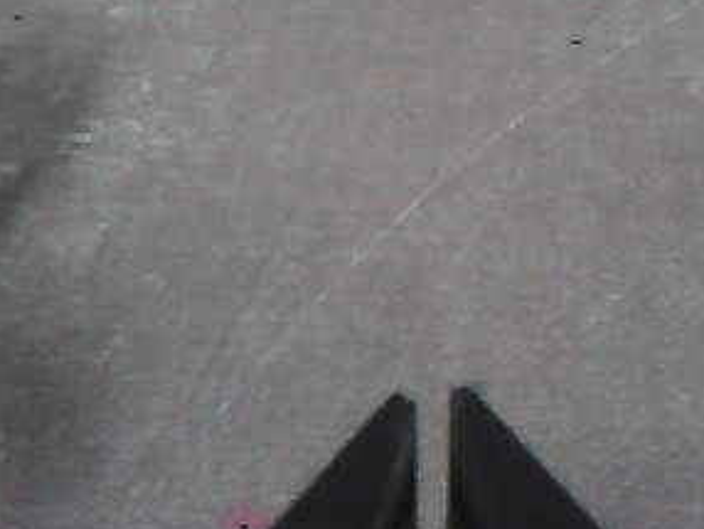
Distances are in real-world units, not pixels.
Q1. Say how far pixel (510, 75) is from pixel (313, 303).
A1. 15 cm.

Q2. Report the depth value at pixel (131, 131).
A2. 38 cm.

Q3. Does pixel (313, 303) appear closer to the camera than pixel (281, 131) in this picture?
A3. Yep.

